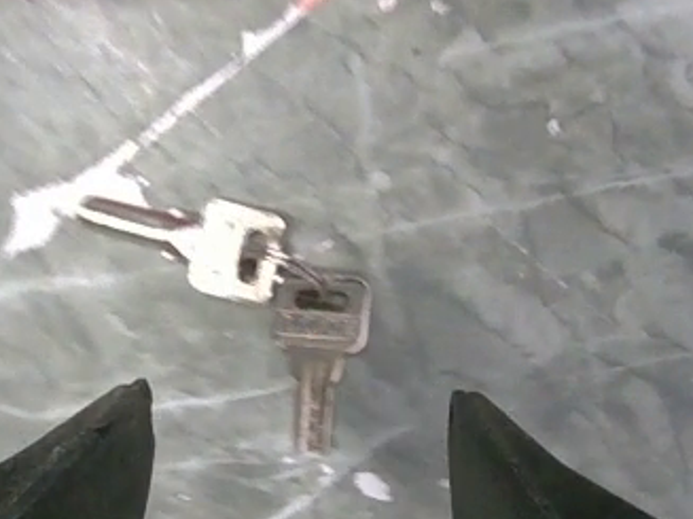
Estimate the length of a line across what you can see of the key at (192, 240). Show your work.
True size: about 4.2 cm
Endpoints: (76, 212), (282, 263)
Size in pixels = sqrt((282 - 76)^2 + (263 - 212)^2) = 212 px
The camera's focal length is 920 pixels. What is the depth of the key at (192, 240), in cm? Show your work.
Depth = focal length * true size / size in pixels = 920 * 4.2 / 212 = 18.2 cm
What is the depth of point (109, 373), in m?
0.194
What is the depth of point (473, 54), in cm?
16.1
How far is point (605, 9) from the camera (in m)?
0.155
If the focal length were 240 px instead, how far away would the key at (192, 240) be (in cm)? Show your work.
Depth = focal length * true size / size in pixels = 240 * 4.2 / 212 = 4.8 cm
